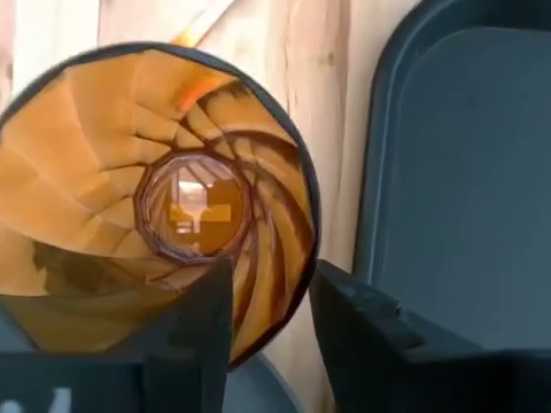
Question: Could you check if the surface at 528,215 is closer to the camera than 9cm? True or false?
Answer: false

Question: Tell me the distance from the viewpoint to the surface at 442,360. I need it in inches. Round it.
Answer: 2

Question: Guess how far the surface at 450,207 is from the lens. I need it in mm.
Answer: 217

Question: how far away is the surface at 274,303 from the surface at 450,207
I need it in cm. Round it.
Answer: 15

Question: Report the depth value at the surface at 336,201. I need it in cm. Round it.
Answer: 21

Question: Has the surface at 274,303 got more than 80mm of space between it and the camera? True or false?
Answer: true

